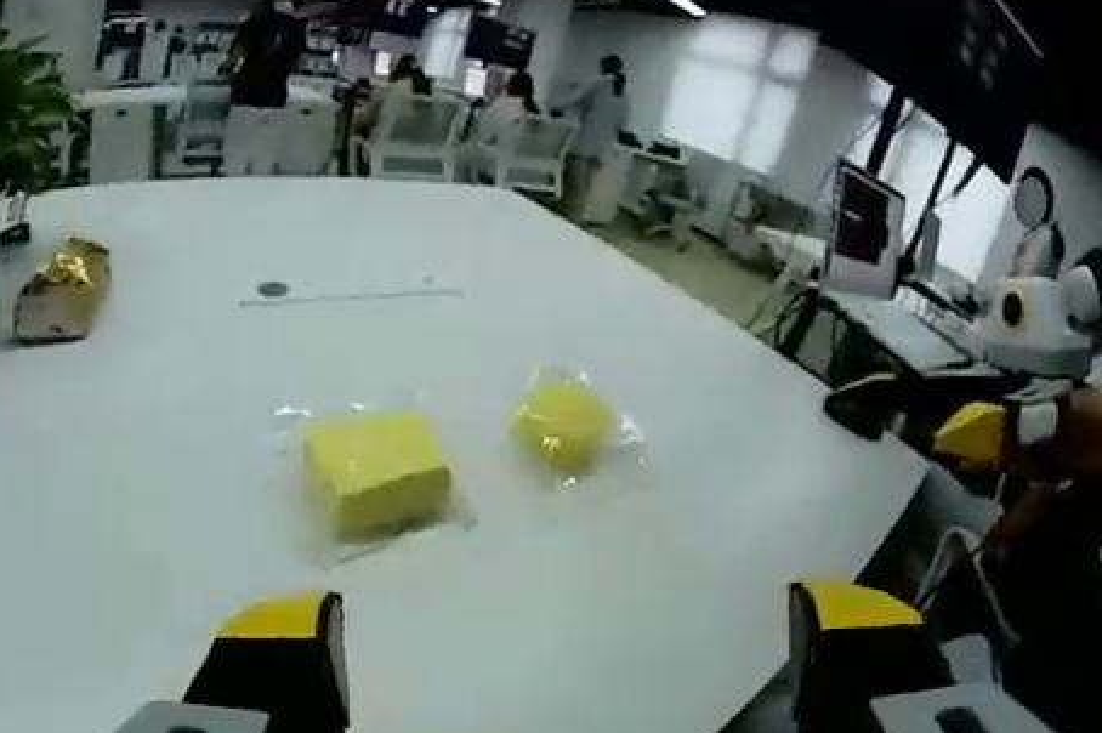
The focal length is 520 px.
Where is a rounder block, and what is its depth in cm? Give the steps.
Pixel: (564, 425)
Edges: (528, 397), (600, 451)
Span in the image = sqrt((600 - 528)^2 + (451 - 397)^2) = 90 px
Real span ≈ 7.5 cm
Distance = focal length * real span / span in the image = 520 * 7.5 / 90 = 43.3 cm
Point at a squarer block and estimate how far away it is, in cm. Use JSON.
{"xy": [379, 467], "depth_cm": 31.0}
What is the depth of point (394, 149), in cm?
259.2
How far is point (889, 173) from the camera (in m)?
3.705
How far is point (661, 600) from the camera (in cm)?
32.6
